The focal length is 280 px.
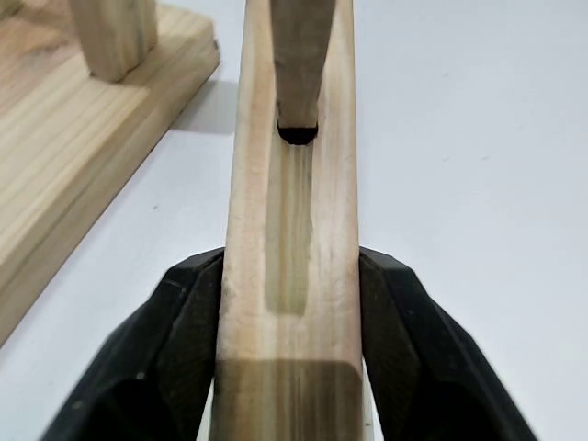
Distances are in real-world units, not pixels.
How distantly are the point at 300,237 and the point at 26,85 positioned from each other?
163 mm

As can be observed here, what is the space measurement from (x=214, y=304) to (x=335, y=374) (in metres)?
0.039

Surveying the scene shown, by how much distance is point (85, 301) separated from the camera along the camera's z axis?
0.127 meters

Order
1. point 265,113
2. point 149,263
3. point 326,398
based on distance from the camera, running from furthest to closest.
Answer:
1. point 149,263
2. point 265,113
3. point 326,398

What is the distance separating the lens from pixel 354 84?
0.104m

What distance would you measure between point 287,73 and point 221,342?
73mm

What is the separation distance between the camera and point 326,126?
98mm

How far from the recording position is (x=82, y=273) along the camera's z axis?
130 mm

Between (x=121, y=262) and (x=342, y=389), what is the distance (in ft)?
0.379

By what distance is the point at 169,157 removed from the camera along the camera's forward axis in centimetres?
15.8

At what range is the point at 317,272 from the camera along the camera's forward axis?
3.30 inches

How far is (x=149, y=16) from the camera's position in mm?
137

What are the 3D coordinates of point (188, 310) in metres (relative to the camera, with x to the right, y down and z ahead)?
(-0.024, 0.017, 0.064)

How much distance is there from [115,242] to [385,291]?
13.1 cm

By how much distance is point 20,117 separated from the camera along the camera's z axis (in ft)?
0.421

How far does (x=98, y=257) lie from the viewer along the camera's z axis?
0.134 meters

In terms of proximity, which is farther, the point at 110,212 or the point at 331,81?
the point at 110,212

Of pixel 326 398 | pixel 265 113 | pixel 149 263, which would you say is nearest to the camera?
pixel 326 398

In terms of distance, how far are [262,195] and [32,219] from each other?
97 mm

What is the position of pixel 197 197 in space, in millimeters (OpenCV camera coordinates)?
(-50, -21, 148)

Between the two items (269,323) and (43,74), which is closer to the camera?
(269,323)

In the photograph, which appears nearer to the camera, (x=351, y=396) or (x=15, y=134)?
(x=351, y=396)

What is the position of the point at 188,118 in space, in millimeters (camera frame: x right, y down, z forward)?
(-63, -72, 169)
